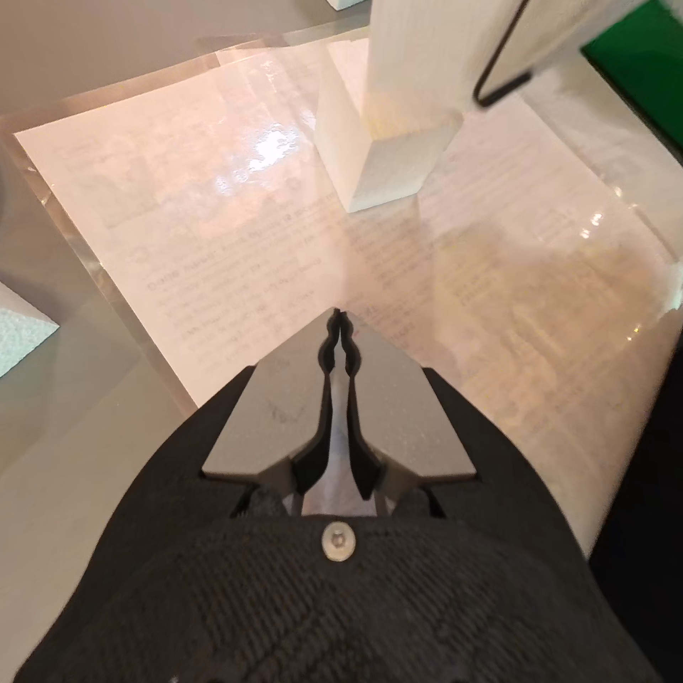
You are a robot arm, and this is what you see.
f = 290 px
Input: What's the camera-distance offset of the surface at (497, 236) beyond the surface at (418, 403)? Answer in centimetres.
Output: 9.8 centimetres
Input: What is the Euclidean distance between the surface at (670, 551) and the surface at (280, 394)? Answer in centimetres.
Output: 20.3 centimetres
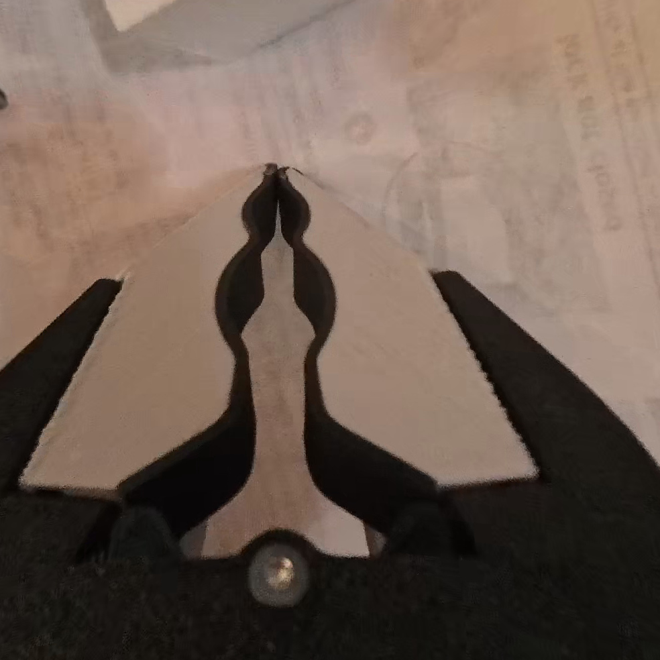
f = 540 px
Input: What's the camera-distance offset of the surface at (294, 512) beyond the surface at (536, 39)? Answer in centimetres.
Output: 6.2 centimetres
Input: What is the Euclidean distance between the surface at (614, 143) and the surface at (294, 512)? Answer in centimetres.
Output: 13.6 centimetres
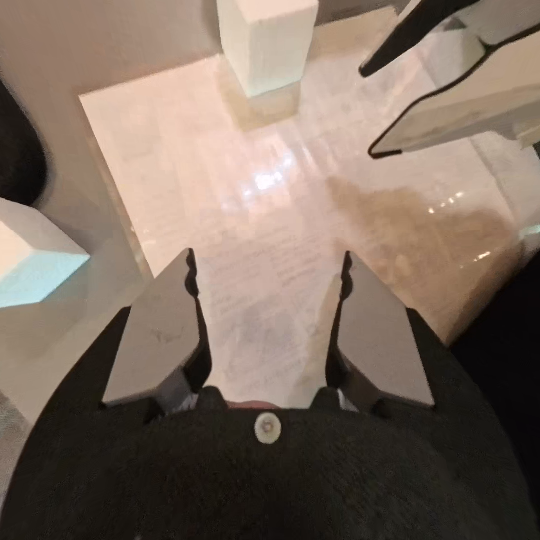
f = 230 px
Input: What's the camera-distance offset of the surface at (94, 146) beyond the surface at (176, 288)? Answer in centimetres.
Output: 7.5 centimetres
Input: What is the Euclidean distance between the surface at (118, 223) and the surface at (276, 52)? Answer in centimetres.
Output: 16.7 centimetres
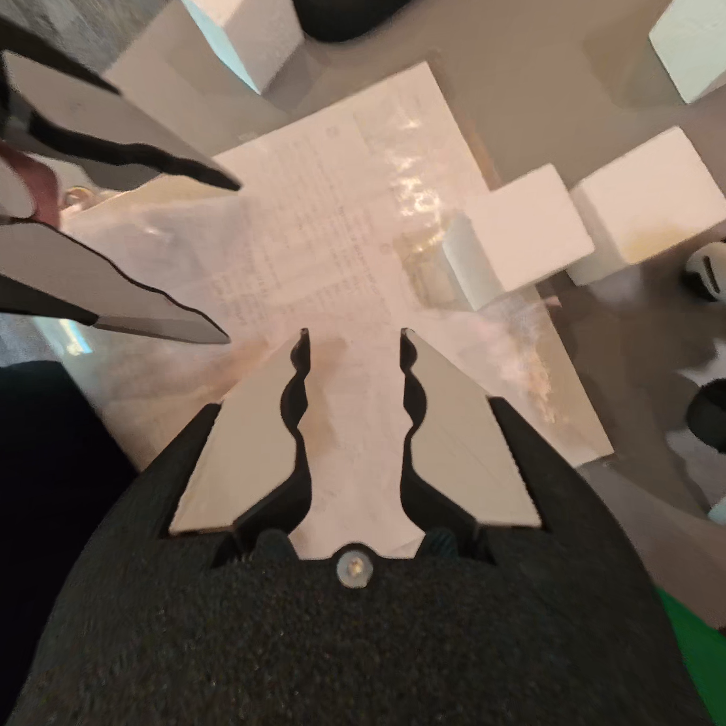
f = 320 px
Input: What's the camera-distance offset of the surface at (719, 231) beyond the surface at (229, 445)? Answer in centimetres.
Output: 11.6 centimetres
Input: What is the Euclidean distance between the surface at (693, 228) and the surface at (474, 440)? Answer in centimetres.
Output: 16.7 centimetres
